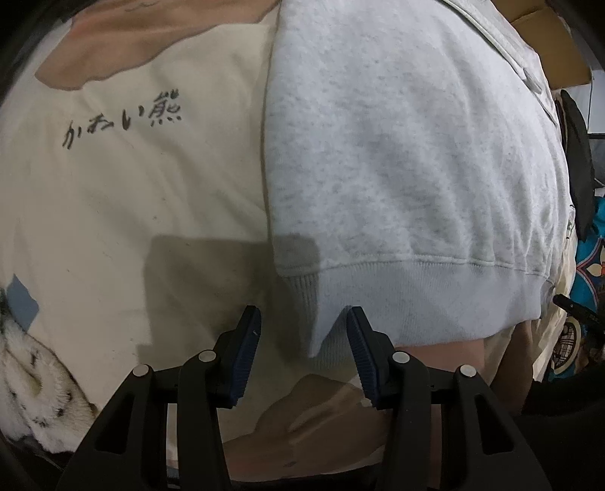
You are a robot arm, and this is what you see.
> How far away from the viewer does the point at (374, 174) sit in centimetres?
14.1 cm
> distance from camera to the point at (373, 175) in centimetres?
14.1 cm
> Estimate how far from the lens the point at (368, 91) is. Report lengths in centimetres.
13.3 cm
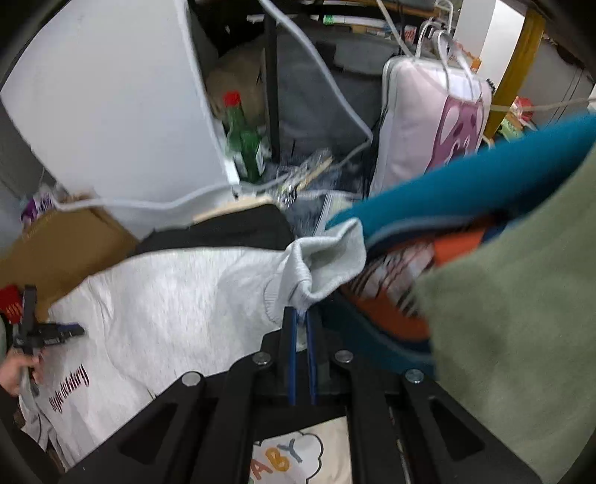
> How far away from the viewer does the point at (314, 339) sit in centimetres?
9.3 cm
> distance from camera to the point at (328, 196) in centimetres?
44.0 cm
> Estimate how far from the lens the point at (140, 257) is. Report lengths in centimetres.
30.0 cm
